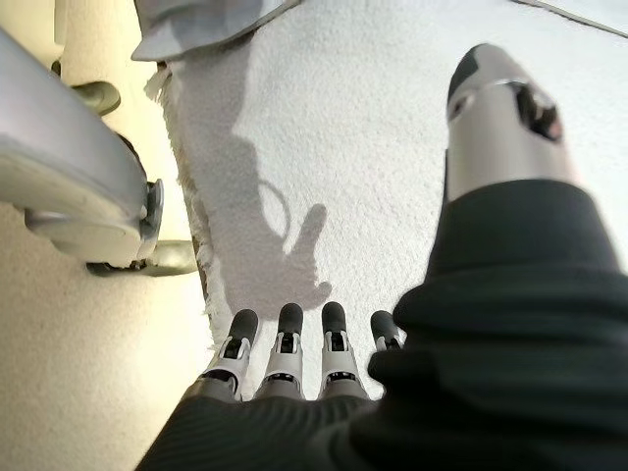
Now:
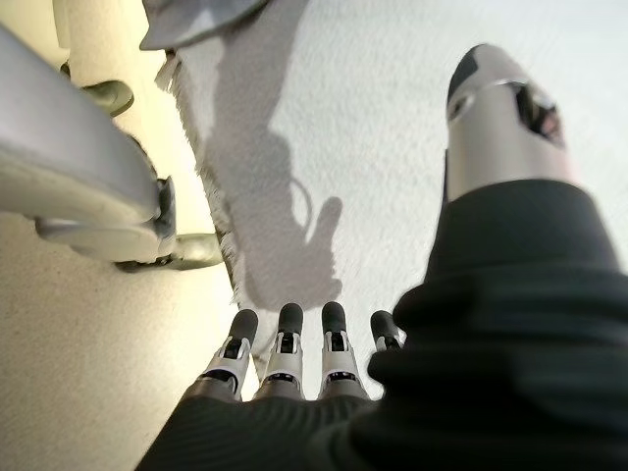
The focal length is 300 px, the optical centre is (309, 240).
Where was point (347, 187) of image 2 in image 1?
[321, 209]
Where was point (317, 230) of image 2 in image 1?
[291, 247]
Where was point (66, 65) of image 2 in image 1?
[57, 62]
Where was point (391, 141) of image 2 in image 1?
[363, 170]
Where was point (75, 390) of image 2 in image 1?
[33, 395]
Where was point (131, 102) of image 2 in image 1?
[118, 105]
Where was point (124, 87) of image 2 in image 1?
[112, 89]
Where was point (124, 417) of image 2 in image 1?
[83, 426]
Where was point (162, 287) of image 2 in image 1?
[134, 293]
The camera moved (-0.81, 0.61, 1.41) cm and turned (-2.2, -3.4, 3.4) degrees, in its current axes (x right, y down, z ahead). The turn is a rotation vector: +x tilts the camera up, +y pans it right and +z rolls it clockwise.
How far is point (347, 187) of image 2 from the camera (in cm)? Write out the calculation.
Same point in image 1: (321, 209)
Lens distortion: small
Corrected for the turn = (321, 209) rotated by (2.2, 3.4, -3.4) degrees = (337, 196)
Parallax in x = 337 - 347 = -10 px
Pixels from centre = 337 - 309 = 28 px
Depth = (focal length * move right - pixels from centre * move ahead) / parallax = (300 * (-0.81) - 28 * 1.41) / (-10) = (-243 - 39.48) / (-10) = -282.48 / (-10) = 28.2 cm
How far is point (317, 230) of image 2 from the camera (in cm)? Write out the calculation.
Same point in image 1: (291, 247)
Lens distortion: small
Corrected for the turn = (291, 247) rotated by (2.2, 3.4, -3.4) degrees = (309, 236)
Parallax in x = 309 - 317 = -8 px, too small to triangulate
Depth by eye ≈ 28.8 cm
